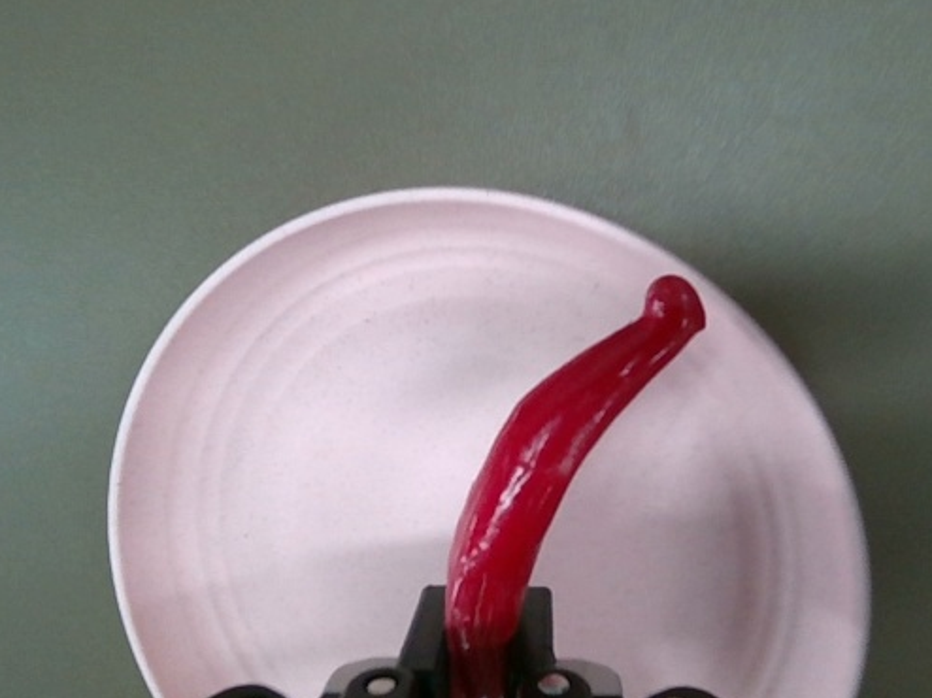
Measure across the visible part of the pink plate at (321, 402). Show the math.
Real size: about 18.3 cm
Edges: (119, 436), (850, 489)
Size in pixels = sqrt((850 - 119)^2 + (489 - 436)^2) = 733 px
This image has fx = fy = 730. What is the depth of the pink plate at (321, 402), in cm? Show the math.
Depth = focal length * real size / size in pixels = 730 * 18.3 / 733 = 18.2 cm
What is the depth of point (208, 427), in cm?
19.9
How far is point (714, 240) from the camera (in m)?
0.180
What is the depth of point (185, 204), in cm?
20.7
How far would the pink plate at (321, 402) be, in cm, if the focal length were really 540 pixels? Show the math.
Depth = focal length * real size / size in pixels = 540 * 18.3 / 733 = 13.5 cm
